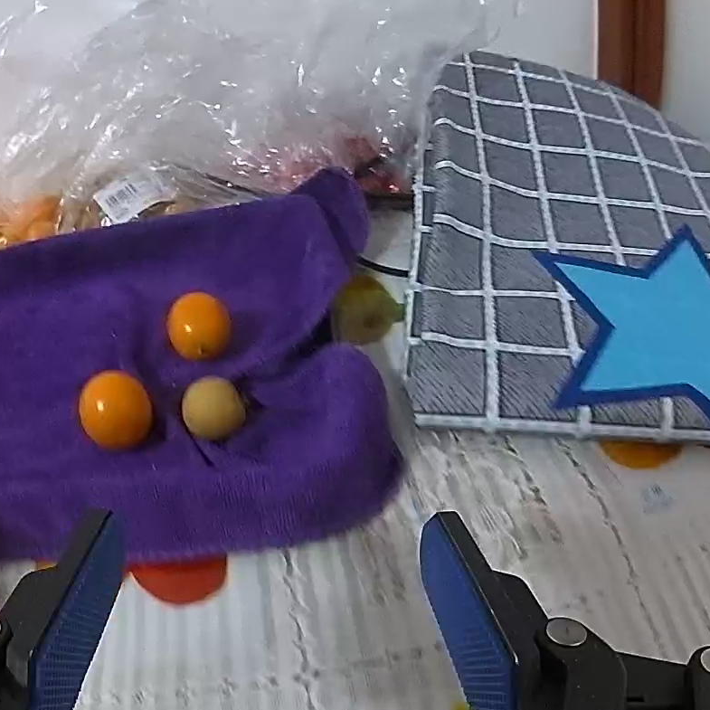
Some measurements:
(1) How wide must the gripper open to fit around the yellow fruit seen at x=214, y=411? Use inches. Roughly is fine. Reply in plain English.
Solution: The physical width of the yellow fruit seen at x=214, y=411 comes out to 1 in.
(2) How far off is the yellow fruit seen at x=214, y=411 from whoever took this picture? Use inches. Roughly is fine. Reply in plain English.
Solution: Along the camera's viewing axis, the yellow fruit seen at x=214, y=411 is 9 in out.
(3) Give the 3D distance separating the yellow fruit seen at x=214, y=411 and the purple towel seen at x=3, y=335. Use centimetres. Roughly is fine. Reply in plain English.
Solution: A string stretched from the yellow fruit seen at x=214, y=411 to the purple towel seen at x=3, y=335 would measure 19 cm.
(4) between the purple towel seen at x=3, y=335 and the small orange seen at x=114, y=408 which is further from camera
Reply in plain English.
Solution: Of the purple towel seen at x=3, y=335 and the small orange seen at x=114, y=408, the one farther from the camera is the purple towel.
